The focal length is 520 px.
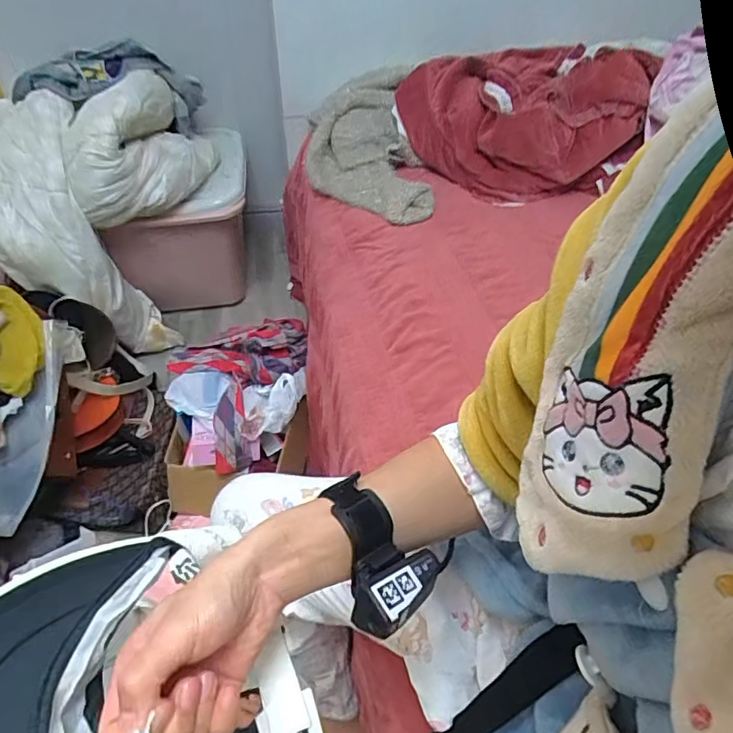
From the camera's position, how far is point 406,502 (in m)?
0.380

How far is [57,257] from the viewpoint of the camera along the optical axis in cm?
113.5

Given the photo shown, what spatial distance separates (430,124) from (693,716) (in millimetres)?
1142

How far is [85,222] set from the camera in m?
1.147

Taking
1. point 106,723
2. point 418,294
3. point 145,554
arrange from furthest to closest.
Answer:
1. point 418,294
2. point 145,554
3. point 106,723

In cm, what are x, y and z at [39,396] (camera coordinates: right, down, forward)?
(-56.1, 5.1, 89.1)

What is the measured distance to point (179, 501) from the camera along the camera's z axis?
1019 mm

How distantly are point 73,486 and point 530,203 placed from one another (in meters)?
1.119

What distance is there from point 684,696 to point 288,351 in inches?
38.19

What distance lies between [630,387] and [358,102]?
3.825 ft

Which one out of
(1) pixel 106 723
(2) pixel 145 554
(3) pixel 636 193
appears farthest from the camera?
(2) pixel 145 554

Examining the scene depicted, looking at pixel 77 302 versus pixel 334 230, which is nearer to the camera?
pixel 334 230

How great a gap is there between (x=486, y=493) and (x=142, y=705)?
10.13 inches

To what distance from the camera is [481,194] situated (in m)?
1.096

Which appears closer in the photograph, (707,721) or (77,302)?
(707,721)

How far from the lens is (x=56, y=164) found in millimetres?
1123

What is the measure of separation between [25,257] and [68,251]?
3.54 inches

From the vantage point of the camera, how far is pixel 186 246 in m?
1.410

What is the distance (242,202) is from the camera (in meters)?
1.341

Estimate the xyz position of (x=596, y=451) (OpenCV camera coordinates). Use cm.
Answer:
(10.5, 3.9, 23.7)

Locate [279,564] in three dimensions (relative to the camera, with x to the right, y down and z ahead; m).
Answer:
(-0.054, 0.124, 0.327)

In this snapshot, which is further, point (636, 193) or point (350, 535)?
point (350, 535)

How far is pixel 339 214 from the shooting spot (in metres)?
1.053
